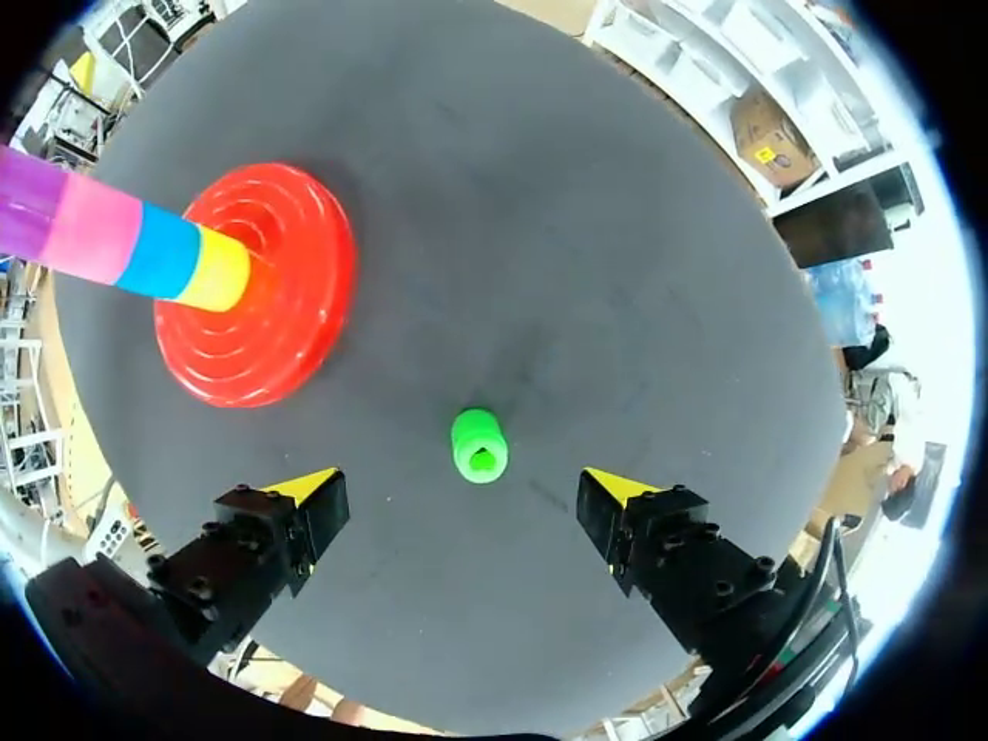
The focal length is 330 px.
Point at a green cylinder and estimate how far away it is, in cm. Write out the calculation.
Pixel: (480, 445)
Edges: (453, 450), (504, 441)
Apparent span = √((504 − 453)² + (450 − 441)²) = 52 px
True span ≈ 2.4 cm
Distance = focal length × true span ÷ apparent span = 330 × 2.4 ÷ 52 = 15.2 cm
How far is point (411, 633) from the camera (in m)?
0.20
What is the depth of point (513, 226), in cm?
19.6
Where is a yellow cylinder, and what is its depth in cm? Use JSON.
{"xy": [221, 267], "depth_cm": 13.6}
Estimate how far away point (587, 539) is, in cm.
20.2
